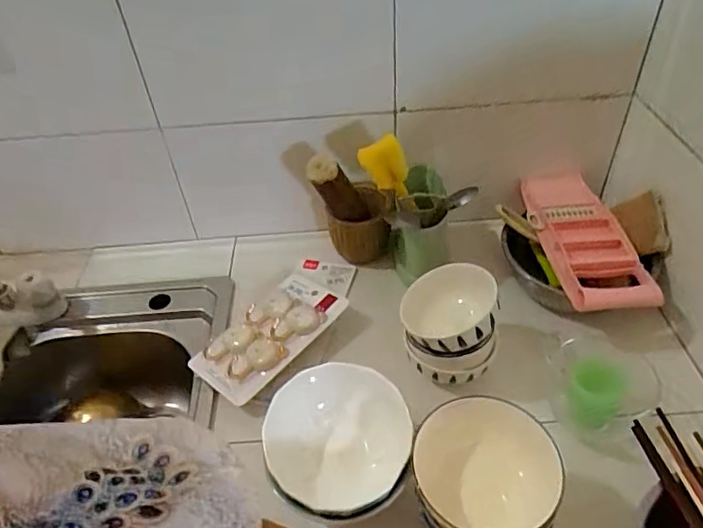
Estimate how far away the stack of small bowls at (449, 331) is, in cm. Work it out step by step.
Edge pixels: (449, 263), (449, 384)
Actual size ≈ 14.5 cm
Apparent size = 384 − 263 = 121 px
Focal length ≈ 530 px
Depth = focal length × actual size ÷ apparent size = 530 × 14.5 ÷ 121 = 63.5 cm
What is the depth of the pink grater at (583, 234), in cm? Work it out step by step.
Edge pixels: (537, 177), (621, 308)
Actual size ≈ 21.1 cm
Apparent size = √((621 − 537)² + (308 − 177)²) = 156 px
Depth = focal length × actual size ÷ apparent size = 530 × 21.1 ÷ 156 = 71.7 cm
